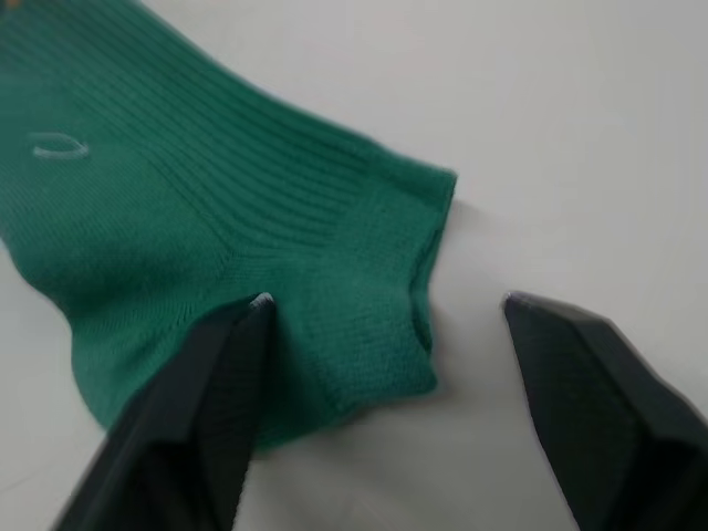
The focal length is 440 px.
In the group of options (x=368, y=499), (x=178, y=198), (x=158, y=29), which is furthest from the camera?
(x=158, y=29)

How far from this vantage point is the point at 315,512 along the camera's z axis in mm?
84

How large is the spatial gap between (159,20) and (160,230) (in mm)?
79

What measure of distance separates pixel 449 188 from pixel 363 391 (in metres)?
0.051

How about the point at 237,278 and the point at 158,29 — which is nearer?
the point at 237,278

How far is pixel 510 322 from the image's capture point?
9.6 centimetres

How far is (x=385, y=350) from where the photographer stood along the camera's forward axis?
0.296 ft

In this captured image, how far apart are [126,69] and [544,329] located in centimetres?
14.0

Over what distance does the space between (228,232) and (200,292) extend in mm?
17

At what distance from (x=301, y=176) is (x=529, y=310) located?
6.3 cm

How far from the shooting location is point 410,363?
90 mm

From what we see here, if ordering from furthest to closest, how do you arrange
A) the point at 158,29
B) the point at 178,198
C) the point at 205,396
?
the point at 158,29 → the point at 178,198 → the point at 205,396

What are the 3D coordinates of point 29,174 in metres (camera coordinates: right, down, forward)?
(-0.084, -0.023, 0.111)

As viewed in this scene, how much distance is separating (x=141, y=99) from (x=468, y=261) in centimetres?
10.7

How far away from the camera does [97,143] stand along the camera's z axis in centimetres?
12.3

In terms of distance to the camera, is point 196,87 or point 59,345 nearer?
point 59,345

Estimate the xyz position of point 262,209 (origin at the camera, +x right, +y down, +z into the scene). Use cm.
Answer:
(-2.3, -1.4, 11.0)

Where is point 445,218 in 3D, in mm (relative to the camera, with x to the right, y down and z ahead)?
(22, -11, 104)

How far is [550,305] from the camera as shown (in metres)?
0.089

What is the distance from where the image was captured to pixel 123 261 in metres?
0.101

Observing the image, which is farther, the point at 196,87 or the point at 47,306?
the point at 196,87

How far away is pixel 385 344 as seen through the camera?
9.0 cm

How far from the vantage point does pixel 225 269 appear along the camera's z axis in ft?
0.348
